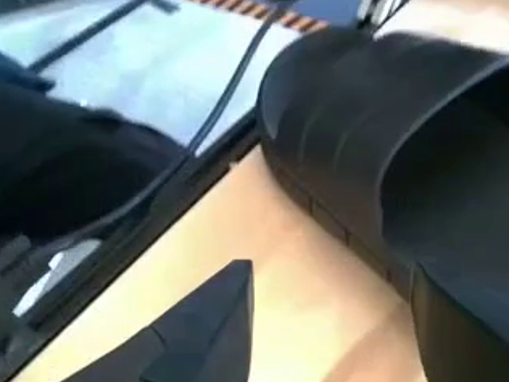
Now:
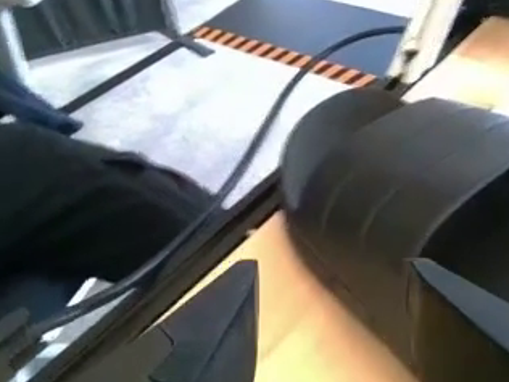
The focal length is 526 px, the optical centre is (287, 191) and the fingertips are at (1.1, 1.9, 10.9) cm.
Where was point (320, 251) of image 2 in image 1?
[298, 176]
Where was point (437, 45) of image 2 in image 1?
out of view
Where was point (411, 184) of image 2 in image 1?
[378, 111]
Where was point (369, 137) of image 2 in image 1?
[341, 71]
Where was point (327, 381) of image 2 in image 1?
[306, 290]
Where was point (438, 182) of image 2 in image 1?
[404, 102]
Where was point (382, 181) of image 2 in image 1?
[352, 109]
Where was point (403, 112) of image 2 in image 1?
[373, 47]
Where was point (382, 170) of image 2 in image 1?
[352, 99]
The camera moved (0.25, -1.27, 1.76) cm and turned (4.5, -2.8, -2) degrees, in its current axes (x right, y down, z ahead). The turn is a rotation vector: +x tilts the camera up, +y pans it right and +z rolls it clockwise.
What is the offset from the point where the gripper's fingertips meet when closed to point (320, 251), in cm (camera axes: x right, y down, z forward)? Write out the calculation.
Match in image 1: (298, 176)
Lens distortion: small
Without the rotation = (298, 176) rotated by (-4.5, 2.8, 2) degrees = (324, 218)
Disparity in y = 218 - 251 = -33 px
Pixels from centre = 218 - 191 = 27 px
Depth = (focal length * move down - pixels from centre * move ahead) / disparity = (526 * (-1.27) - 27 * 1.76) / (-33) = (-668.02 - 47.52) / (-33) = -715.54 / (-33) = 21.7 cm
Right of the camera = (x - centre x) * depth / focal length = (320 - 287) * 21.7 / 526 = 1.4 cm
Down from the camera = (y - centre y) * depth / focal length = (251 - 191) * 21.7 / 526 = 2.5 cm
Offset = (right, down, depth) - fingertips = (1.4, 2.5, 21.7) - (1.1, 1.9, 10.9) = (0.3, 0.6, 10.8) cm
Would closing now pinch that exact spot? no
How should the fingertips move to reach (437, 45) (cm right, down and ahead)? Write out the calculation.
Match in image 1: out of view, so can't triangulate
Depth by eye: about 32.9 cm
Right of the camera = (x - centre x) * depth / focal length = (437 - 287) * 32.9 / 526 = 9.4 cm
Down from the camera = (y - centre y) * depth / focal length = (45 - 191) * 32.9 / 526 = -9.1 cm
Offset = (right, down, depth) - fingertips = (9.4, -9.1, 32.9) - (1.1, 1.9, 10.9) = (8.3, -11.0, 22.0) cm
Would closing now pinch that exact spot? no
